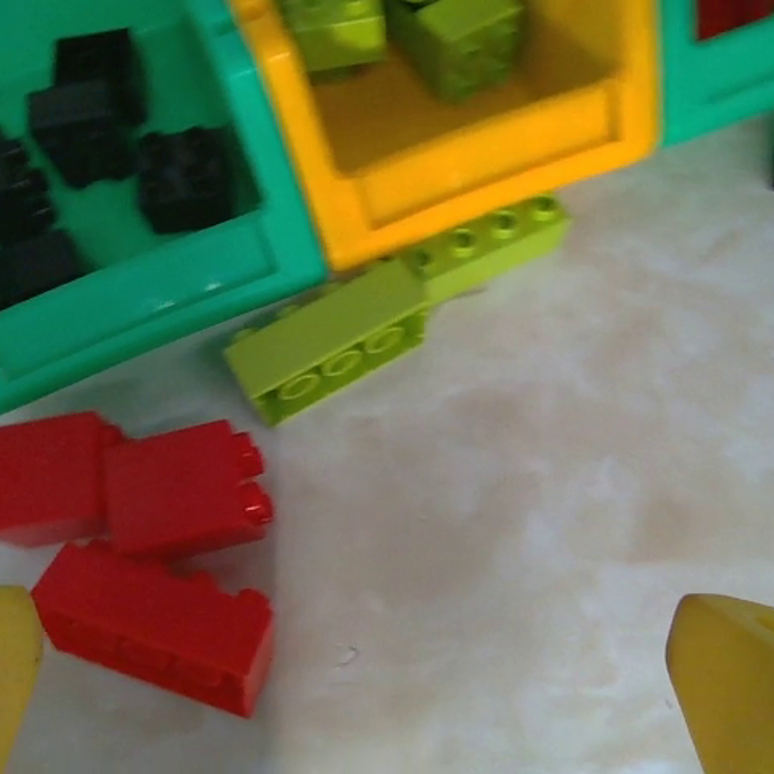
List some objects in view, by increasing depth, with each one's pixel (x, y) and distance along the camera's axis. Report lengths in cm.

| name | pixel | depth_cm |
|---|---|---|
| red toy brick | [187, 637] | 16.4 |
| red toy brick | [191, 491] | 17.9 |
| lime green toy brick | [316, 349] | 19.3 |
| orange plastic bin | [384, 165] | 19.5 |
| lime green toy brick | [455, 262] | 21.5 |
| black toy brick | [78, 128] | 22.9 |
| black toy brick | [186, 176] | 22.9 |
| lime green toy brick | [460, 49] | 23.4 |
| black toy brick | [113, 58] | 25.0 |

